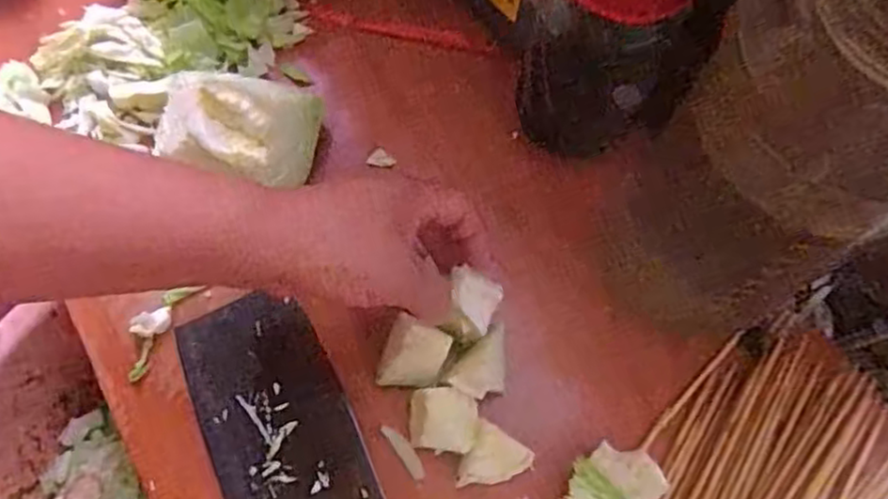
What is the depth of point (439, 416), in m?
0.382
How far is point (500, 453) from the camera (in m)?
0.377
